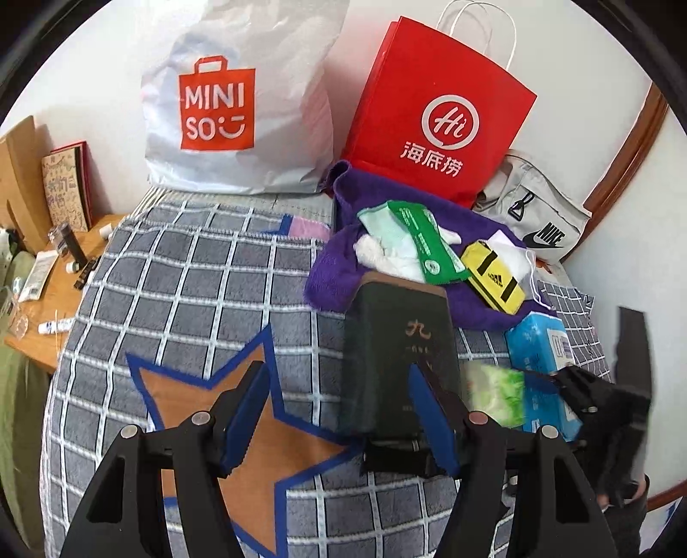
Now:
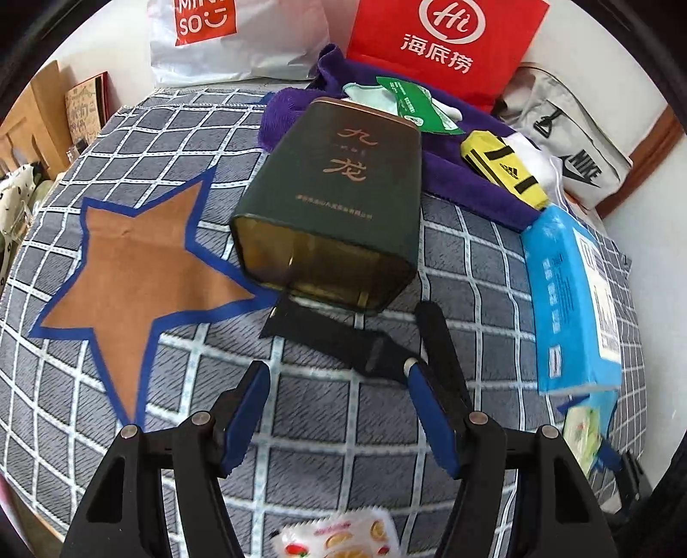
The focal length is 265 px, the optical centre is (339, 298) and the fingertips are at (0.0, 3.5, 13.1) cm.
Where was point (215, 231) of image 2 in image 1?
[300, 403]
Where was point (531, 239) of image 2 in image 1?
[514, 339]
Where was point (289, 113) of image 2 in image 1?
[337, 280]
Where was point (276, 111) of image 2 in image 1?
[322, 275]
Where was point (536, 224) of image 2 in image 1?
[518, 328]
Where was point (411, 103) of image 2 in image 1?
[425, 241]
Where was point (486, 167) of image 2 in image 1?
[480, 286]
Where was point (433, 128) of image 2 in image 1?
[448, 275]
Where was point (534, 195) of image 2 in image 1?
[515, 298]
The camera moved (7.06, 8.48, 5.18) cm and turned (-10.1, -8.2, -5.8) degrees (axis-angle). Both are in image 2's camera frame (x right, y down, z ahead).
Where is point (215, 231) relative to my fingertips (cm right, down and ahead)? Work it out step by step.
In image 1: (300, 403)
Lens distortion: too large to triangulate
Depth ≈ 15.1 cm
Right of the camera ≈ -7.9 cm
Down from the camera ≈ -4.2 cm
From the fingertips = (right, down, depth) - fingertips = (-7.9, -4.2, 15.1) - (0.0, 3.5, 13.1) = (-7.9, -7.7, 2.0) cm
Between the fingers? no
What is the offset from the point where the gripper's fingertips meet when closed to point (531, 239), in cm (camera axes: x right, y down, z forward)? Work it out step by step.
In image 1: (514, 339)
Lens distortion: too large to triangulate
Depth ≈ 19.6 cm
Right of the camera ≈ 18.0 cm
Down from the camera ≈ -5.5 cm
From the fingertips = (right, down, depth) - fingertips = (18.0, -5.5, 19.6) - (0.0, 3.5, 13.1) = (18.0, -9.0, 6.5) cm
Between the fingers? no
